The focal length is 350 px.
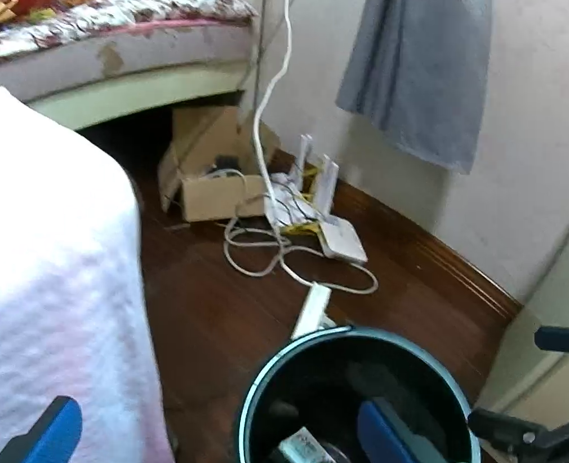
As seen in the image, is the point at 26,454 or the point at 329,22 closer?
the point at 26,454

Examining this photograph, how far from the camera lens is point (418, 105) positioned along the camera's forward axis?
571 mm

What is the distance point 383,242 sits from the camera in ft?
2.983

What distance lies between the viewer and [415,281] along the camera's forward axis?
81.0cm

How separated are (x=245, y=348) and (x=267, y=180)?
0.947ft

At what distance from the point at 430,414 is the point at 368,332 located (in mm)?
126

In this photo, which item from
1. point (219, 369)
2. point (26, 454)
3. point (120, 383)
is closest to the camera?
point (26, 454)

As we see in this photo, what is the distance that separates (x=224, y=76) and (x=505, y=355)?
3.174 feet

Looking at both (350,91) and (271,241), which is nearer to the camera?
(350,91)

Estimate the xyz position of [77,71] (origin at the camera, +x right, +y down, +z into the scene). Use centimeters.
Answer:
(-39.0, -35.2, 56.0)

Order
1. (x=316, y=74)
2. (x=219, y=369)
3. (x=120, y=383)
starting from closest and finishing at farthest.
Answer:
1. (x=120, y=383)
2. (x=219, y=369)
3. (x=316, y=74)

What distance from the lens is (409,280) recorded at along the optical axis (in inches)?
31.75

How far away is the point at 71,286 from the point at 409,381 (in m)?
0.354

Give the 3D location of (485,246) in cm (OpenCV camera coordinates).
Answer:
(49.5, 0.9, 74.4)

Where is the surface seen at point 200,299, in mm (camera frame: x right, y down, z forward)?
(-163, 131, 646)

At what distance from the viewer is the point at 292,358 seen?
12.21 inches

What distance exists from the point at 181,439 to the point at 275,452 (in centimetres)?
15.0

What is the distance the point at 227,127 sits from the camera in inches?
39.15

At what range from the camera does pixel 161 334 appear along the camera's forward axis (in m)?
0.567

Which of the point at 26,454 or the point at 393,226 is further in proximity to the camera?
the point at 393,226

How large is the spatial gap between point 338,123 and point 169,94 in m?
0.442

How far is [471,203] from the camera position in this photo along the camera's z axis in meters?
0.737

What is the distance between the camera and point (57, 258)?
0.359 ft
